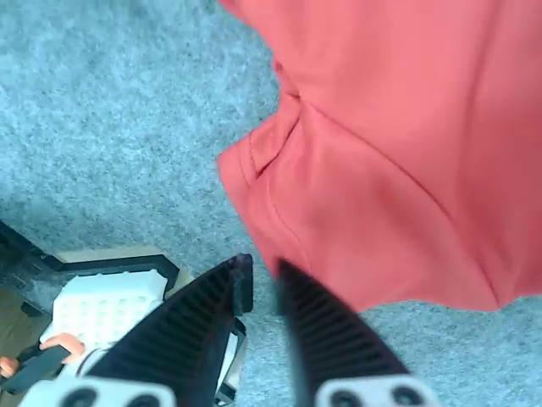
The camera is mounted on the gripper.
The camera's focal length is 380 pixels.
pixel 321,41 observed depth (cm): 13.8
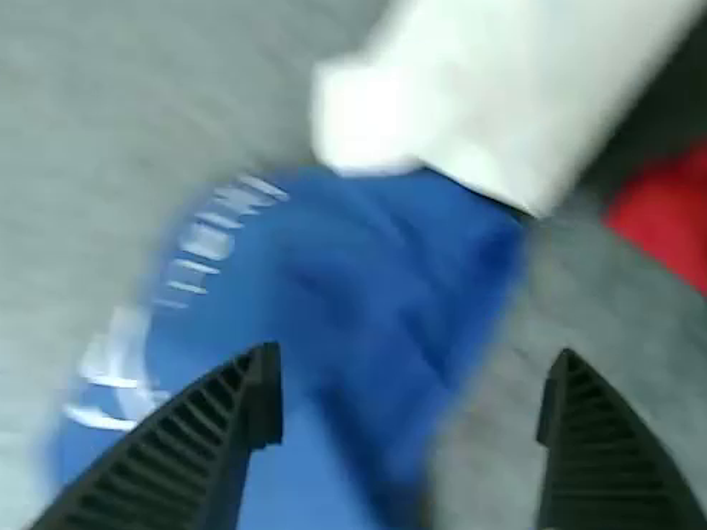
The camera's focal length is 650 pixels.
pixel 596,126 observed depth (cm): 25.2
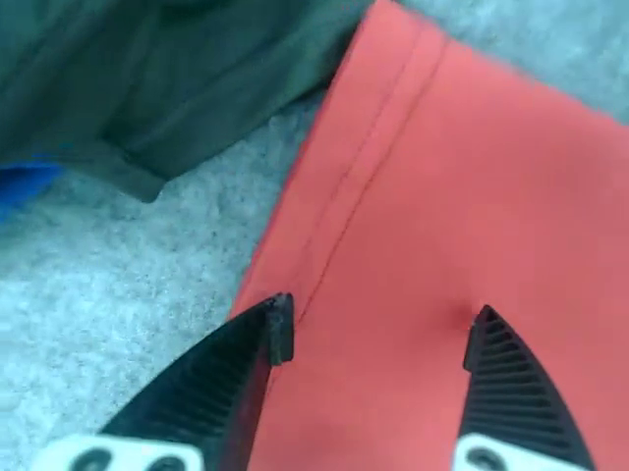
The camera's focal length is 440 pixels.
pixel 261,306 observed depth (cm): 11.3
